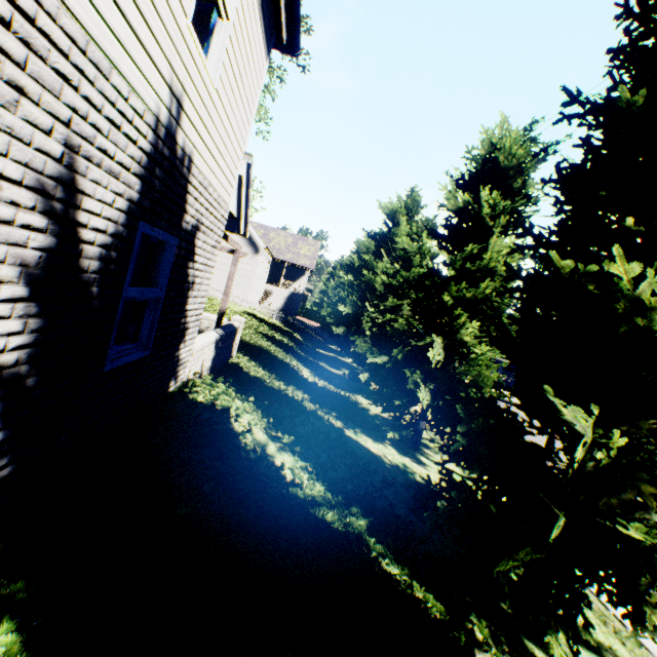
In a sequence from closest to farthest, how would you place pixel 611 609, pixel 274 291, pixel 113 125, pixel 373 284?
1. pixel 113 125
2. pixel 611 609
3. pixel 373 284
4. pixel 274 291

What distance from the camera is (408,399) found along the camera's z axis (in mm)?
9328

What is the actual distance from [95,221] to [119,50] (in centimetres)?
124

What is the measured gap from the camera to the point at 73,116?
7.08 ft

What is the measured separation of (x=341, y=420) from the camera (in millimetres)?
10438

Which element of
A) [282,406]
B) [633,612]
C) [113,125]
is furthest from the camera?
[282,406]

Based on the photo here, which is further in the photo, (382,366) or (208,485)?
(382,366)

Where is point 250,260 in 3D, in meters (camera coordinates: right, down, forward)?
(-7.41, -6.53, 31.42)

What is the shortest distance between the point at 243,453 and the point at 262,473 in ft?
1.41

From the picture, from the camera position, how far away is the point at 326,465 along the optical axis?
6.26 metres

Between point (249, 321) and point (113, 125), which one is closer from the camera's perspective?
point (113, 125)

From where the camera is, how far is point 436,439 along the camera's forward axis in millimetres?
12211

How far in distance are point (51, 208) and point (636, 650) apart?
9.05 meters

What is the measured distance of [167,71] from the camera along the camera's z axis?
306cm

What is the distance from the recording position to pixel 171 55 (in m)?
3.05

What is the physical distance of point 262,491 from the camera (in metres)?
4.39

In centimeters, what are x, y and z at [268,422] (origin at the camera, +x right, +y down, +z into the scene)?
(-125, 195, 681)

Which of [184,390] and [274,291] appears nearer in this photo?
[184,390]

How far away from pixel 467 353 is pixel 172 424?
7438mm

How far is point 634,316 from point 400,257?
12.5m

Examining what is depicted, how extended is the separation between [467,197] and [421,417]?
21.5ft

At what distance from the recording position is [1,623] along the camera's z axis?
1.81 meters

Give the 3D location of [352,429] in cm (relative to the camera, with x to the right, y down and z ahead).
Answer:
(73, 306, 994)
